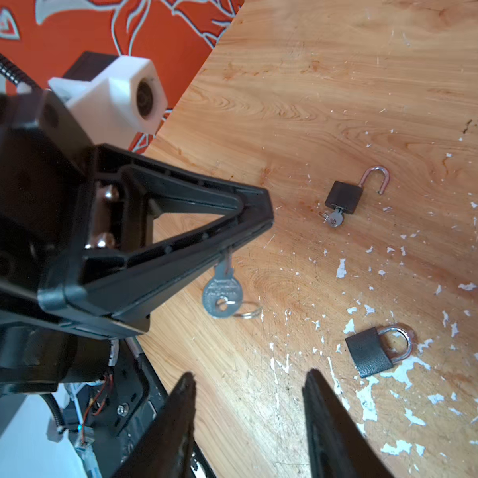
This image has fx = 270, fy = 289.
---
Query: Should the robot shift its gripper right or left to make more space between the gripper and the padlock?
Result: left
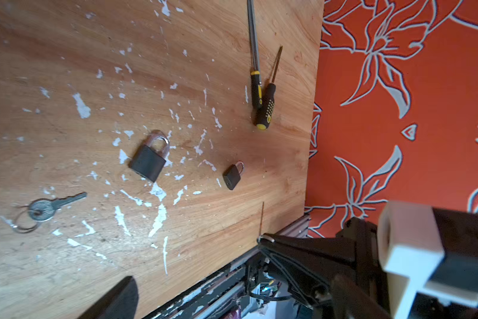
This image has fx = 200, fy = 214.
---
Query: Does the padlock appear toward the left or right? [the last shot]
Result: left
